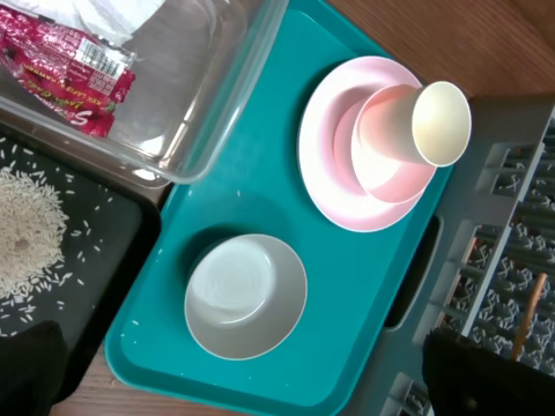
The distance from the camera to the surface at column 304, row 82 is 15 inches.
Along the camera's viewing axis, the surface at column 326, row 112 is 15 inches out.
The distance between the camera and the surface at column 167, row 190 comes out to 13 inches.
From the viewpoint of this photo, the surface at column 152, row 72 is 12 inches away.
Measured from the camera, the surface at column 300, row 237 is 16 inches away.
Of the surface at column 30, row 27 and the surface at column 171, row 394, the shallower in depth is the surface at column 30, row 27.
